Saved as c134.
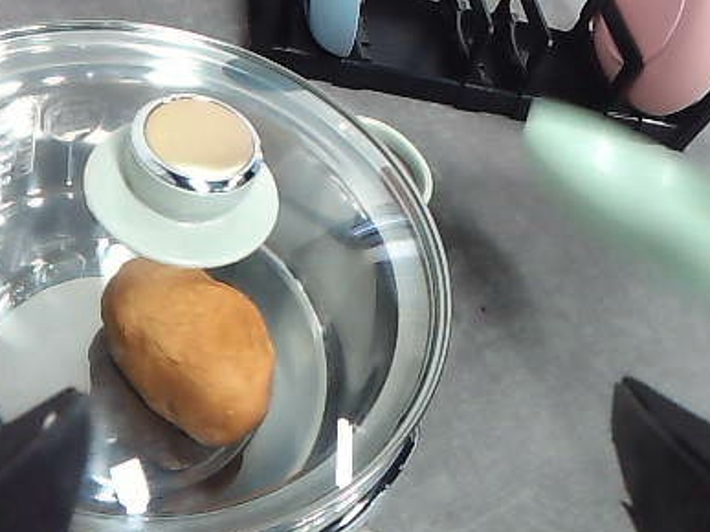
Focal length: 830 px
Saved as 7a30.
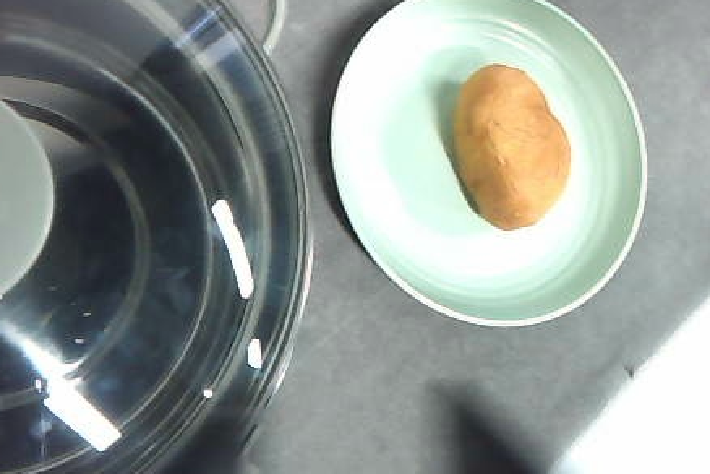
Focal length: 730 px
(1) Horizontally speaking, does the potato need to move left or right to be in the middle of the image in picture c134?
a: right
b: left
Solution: a
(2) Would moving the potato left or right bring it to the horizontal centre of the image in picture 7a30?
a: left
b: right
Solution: a
